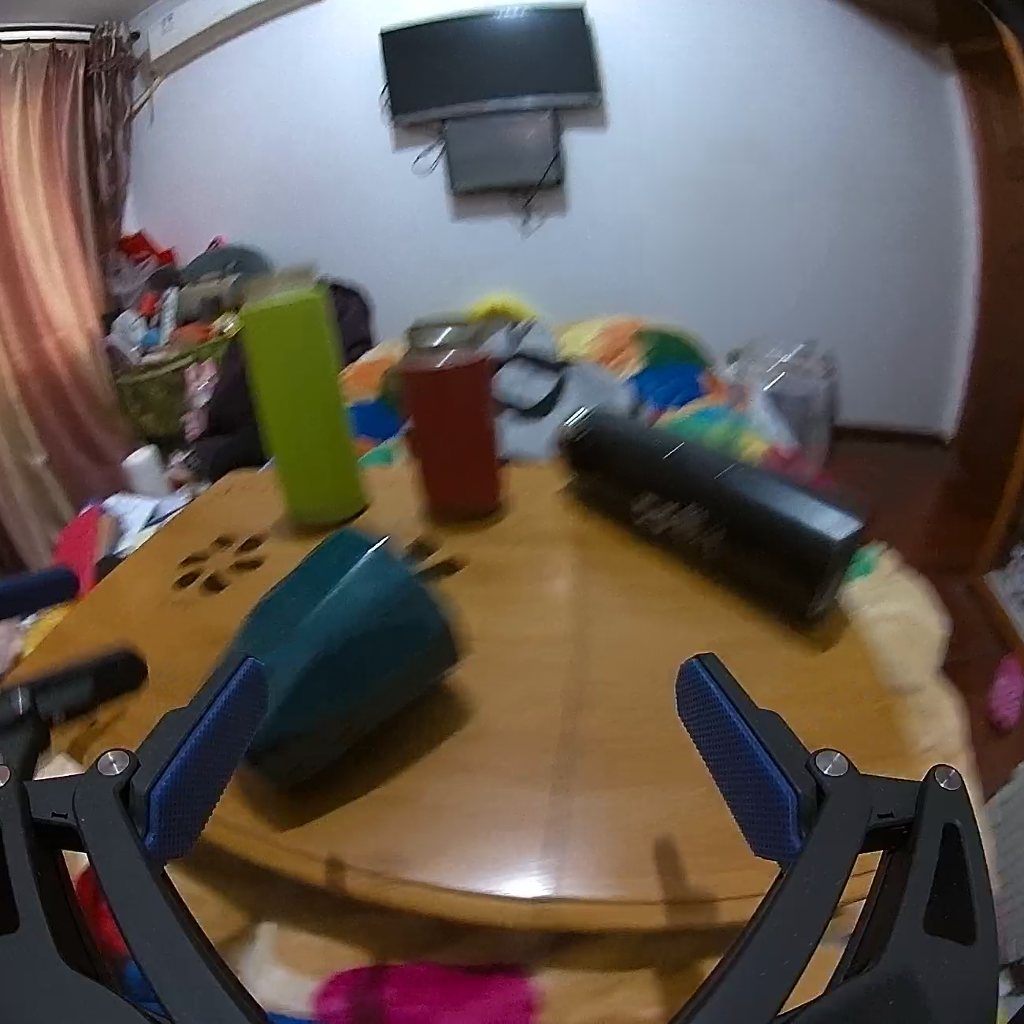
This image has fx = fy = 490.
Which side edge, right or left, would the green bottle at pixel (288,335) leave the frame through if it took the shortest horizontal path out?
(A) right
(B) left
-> B
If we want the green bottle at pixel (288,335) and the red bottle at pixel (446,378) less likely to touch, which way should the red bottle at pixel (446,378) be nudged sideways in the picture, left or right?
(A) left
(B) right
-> B
